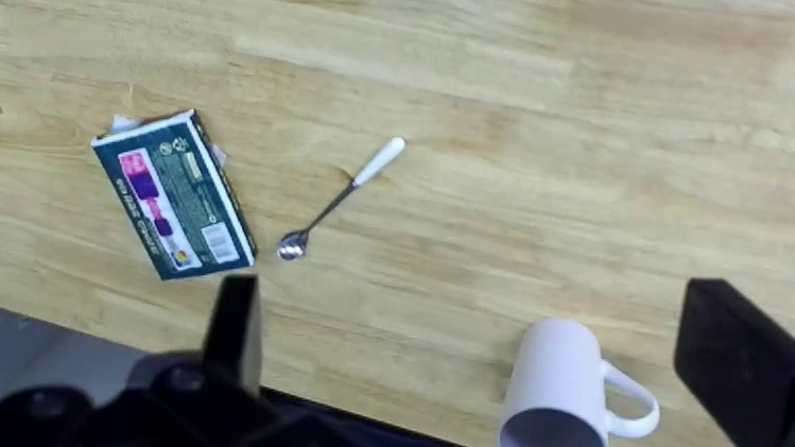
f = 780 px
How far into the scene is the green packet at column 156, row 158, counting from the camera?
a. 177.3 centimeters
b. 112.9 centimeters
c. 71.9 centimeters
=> c.
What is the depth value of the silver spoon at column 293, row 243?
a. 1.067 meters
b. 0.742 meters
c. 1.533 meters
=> b.
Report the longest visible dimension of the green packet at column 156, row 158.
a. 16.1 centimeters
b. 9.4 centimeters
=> a.
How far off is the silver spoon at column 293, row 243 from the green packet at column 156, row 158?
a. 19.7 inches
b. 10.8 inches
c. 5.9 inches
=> c.
